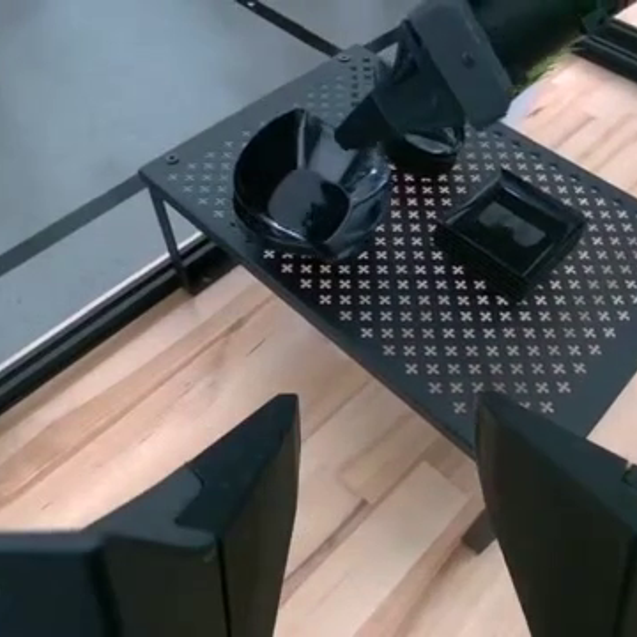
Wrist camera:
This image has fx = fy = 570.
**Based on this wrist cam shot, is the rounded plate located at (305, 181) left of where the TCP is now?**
yes

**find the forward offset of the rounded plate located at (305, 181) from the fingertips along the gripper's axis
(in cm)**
Depth-wise, along the approach, the rounded plate located at (305, 181) lies in front of the fingers by 27.1cm.

